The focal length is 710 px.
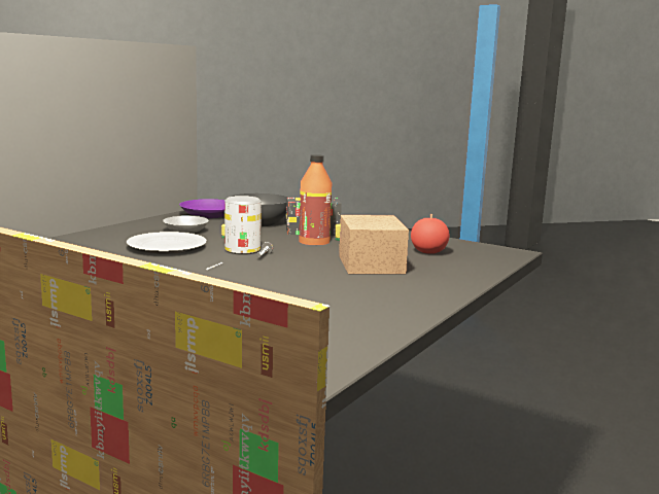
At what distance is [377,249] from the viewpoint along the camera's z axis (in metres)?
1.332

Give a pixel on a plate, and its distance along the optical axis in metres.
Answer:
(166,242), 1.508 metres

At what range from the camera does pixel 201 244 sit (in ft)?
4.773

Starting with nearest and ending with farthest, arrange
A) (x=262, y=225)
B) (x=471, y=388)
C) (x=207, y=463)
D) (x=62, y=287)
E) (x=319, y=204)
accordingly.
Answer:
(x=207, y=463), (x=62, y=287), (x=319, y=204), (x=262, y=225), (x=471, y=388)

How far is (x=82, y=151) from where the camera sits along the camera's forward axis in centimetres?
171.9

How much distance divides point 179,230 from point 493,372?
1399 mm

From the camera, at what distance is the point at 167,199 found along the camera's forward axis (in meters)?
1.988

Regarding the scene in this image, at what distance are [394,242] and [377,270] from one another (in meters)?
0.063

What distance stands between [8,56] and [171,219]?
0.489 metres

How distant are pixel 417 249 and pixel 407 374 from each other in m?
1.061

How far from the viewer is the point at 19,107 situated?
1.556 m

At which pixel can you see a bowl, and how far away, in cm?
[185,220], 166.1 cm

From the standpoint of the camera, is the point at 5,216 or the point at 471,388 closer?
the point at 5,216

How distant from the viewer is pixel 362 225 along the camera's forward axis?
4.424 feet

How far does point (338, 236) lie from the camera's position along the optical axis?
1594 millimetres

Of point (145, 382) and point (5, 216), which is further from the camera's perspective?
point (5, 216)

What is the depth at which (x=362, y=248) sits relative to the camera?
4.359 ft

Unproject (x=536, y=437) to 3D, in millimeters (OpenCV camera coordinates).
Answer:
(607, 559, 2067)

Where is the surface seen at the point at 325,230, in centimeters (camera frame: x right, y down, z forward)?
(-0.8, -3.7, 155.2)

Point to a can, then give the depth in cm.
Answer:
(242,224), 142.9 cm

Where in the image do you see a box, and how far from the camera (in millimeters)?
[373,244], 1329 millimeters
